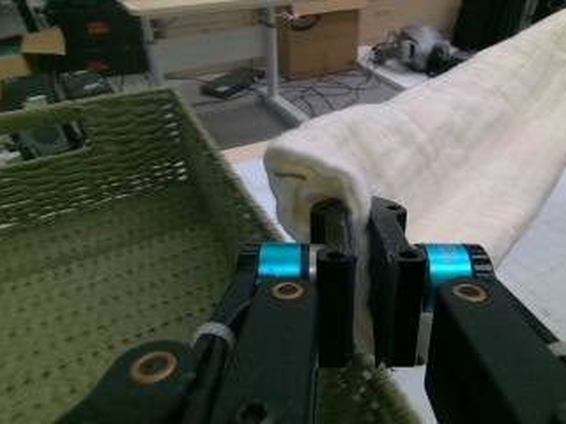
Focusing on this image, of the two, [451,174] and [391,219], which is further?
[451,174]

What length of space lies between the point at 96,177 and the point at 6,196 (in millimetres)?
79

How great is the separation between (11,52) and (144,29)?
98.4 centimetres

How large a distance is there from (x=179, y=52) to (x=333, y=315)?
6.526 feet

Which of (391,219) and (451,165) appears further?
(451,165)

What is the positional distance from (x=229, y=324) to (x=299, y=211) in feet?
0.209

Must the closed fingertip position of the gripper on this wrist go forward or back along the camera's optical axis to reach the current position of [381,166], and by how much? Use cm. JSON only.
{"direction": "forward", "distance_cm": 2.6}

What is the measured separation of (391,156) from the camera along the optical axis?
5.62 inches

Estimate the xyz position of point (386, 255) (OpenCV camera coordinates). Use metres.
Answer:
(0.023, 0.009, 0.082)

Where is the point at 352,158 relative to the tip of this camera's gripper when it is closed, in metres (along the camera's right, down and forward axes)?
(0.005, -0.026, 0.019)

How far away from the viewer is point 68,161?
39.7cm

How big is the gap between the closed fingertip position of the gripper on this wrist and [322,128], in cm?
4.3

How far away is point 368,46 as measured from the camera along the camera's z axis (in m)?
2.883

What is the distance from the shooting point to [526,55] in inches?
7.85

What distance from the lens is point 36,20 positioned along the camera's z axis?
94.27 inches

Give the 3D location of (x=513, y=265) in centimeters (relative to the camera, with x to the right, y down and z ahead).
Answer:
(22.1, 5.2, 34.7)

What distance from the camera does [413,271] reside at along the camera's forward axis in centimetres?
7.6

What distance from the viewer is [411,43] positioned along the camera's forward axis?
2.405m

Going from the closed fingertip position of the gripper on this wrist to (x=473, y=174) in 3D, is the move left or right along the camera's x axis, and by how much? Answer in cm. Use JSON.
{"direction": "right", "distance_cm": 6.7}

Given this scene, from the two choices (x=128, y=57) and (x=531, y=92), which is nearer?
(x=531, y=92)

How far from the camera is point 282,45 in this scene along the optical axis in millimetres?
2423

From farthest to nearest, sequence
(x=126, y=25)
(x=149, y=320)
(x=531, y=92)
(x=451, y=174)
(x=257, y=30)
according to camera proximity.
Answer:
(x=126, y=25)
(x=257, y=30)
(x=149, y=320)
(x=531, y=92)
(x=451, y=174)

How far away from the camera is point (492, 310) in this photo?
62 millimetres

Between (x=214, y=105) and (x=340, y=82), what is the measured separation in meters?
0.840

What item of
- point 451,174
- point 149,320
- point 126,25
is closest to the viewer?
point 451,174

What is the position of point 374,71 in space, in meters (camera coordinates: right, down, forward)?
(0.615, -0.942, 2.524)

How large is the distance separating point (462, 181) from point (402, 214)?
8.2 cm
